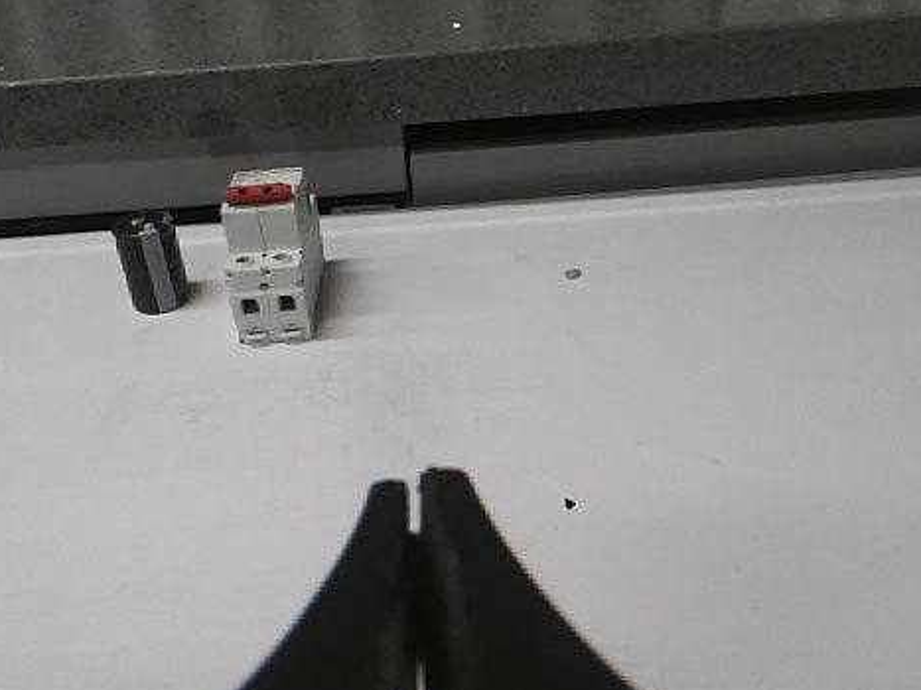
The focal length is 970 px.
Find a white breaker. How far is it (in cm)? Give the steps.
Position in the image: (273, 257)
Endpoints: (267, 170), (280, 341)
Span in pixels = sqrt((280 - 267)^2 + (341 - 170)^2) = 171 px
Real span: about 8.1 cm
Distance = focal length * real span / span in pixels = 970 * 8.1 / 171 = 45.9 cm
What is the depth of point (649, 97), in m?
0.521
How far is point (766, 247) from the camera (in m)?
0.499
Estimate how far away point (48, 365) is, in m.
0.464
